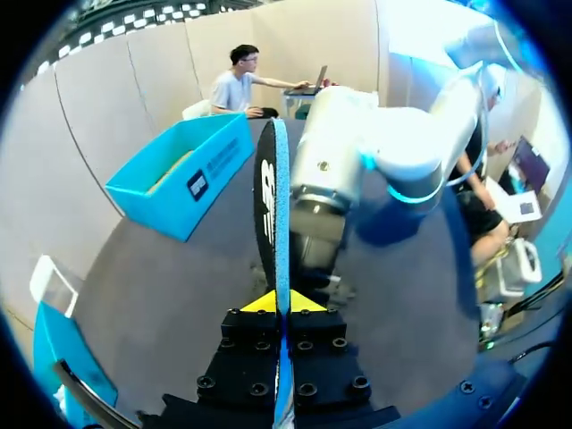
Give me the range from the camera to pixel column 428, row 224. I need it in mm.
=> About 336 millimetres
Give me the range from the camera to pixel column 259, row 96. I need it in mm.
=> About 2236 millimetres
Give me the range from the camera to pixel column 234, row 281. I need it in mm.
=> About 308 millimetres
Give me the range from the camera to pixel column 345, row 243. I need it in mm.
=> About 336 millimetres
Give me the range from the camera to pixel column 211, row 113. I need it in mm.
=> About 1340 millimetres
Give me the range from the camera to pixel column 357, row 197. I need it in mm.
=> About 217 millimetres
